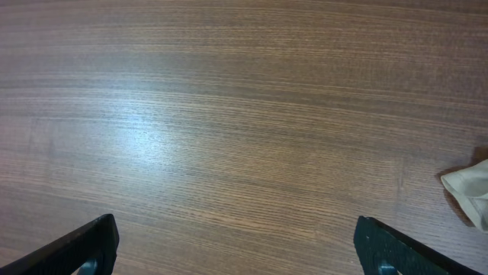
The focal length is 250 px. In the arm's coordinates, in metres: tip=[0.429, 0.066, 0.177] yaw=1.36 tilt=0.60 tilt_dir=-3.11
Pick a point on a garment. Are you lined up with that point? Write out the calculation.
Garment: at (465, 182)
Spot straight below the gripper: (269, 193)
Gap right in the picture ≈ 0.188 m
Gap up in the picture ≈ 0.015 m
Picture right, in the arm's axes = (cos(yaw), sin(yaw)) = (cos(1.36), sin(1.36)) = (0.209, 0.978)
Picture up, in the arm's axes = (-sin(yaw), cos(yaw)) = (-0.978, 0.209)
Move = gap right × picture right + gap up × picture up = 0.188 × (0.209, 0.978) + 0.015 × (-0.978, 0.209) = (0.025, 0.187) m
New position = tip + move = (0.429, 0.066) + (0.025, 0.187) = (0.454, 0.253) m
Distance to move = √(0.025² + 0.187²) = 0.189 m
Lined up (within 0.02 m)? 0.189 ≥ 0.02, so no
